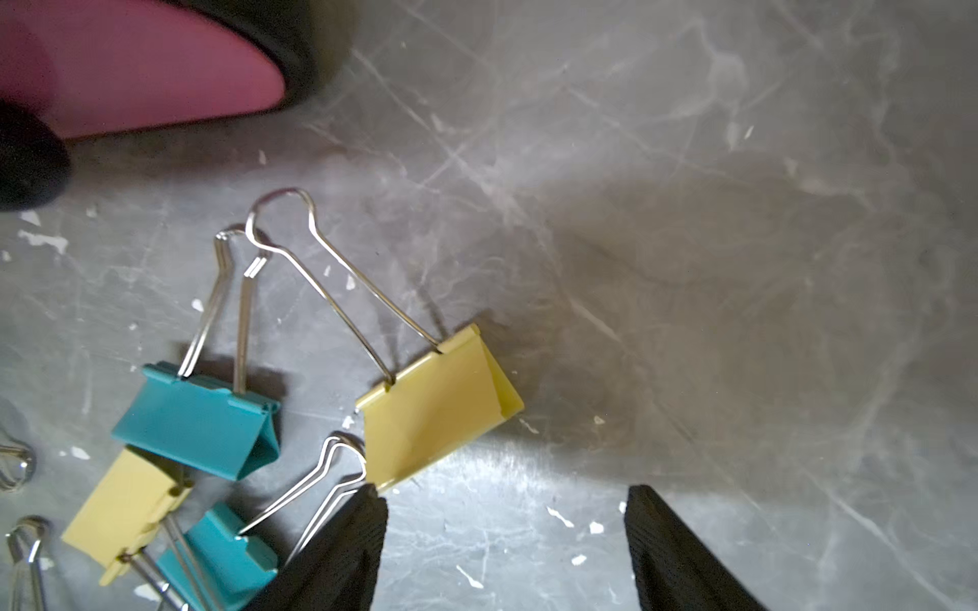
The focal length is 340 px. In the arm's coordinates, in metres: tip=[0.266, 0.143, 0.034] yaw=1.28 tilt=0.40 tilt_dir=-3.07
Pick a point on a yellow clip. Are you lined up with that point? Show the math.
Yellow clip: pixel (144, 489)
Going straight down, the gripper lands at: (512, 448)
Error right in the image: about -0.136 m
Error up in the image: about -0.018 m
Image right, in the arm's axes = (cos(yaw), sin(yaw)) = (cos(1.28), sin(1.28)) = (0.287, 0.958)
Image up, in the arm's axes = (-sin(yaw), cos(yaw)) = (-0.958, 0.287)
Move = error right * image right + error up * image up = -0.136 * (0.287, 0.958) + (-0.018) * (-0.958, 0.287) = (-0.022, -0.135) m
New position = tip + move = (0.266, 0.143) + (-0.022, -0.135) = (0.244, 0.008) m
Length of the move = sqrt((-0.022)^2 + (-0.135)^2) = 0.137 m
Lined up (within 0.02 m)? 0.137 >= 0.02, so no
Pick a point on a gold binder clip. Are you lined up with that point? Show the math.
Gold binder clip: pixel (433, 406)
Going straight down, the gripper lands at: (512, 448)
Error right in the image: about -0.024 m
Error up in the image: about 0.019 m
Image right, in the arm's axes = (cos(yaw), sin(yaw)) = (cos(1.28), sin(1.28)) = (0.287, 0.958)
Image up, in the arm's axes = (-sin(yaw), cos(yaw)) = (-0.958, 0.287)
Move = error right * image right + error up * image up = -0.024 * (0.287, 0.958) + 0.019 * (-0.958, 0.287) = (-0.025, -0.018) m
New position = tip + move = (0.266, 0.143) + (-0.025, -0.018) = (0.241, 0.125) m
Length of the move = sqrt((-0.025)^2 + (-0.018)^2) = 0.031 m
Lined up (within 0.02 m)? 0.031 >= 0.02, so no
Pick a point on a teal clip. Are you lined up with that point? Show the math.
Teal clip: pixel (198, 421)
Going straight down, the gripper lands at: (512, 448)
Error right in the image: about -0.113 m
Error up in the image: about 0.008 m
Image right, in the arm's axes = (cos(yaw), sin(yaw)) = (cos(1.28), sin(1.28)) = (0.287, 0.958)
Image up, in the arm's axes = (-sin(yaw), cos(yaw)) = (-0.958, 0.287)
Move = error right * image right + error up * image up = -0.113 * (0.287, 0.958) + 0.008 * (-0.958, 0.287) = (-0.040, -0.106) m
New position = tip + move = (0.266, 0.143) + (-0.040, -0.106) = (0.226, 0.037) m
Length of the move = sqrt((-0.040)^2 + (-0.106)^2) = 0.113 m
Lined up (within 0.02 m)? 0.113 >= 0.02, so no
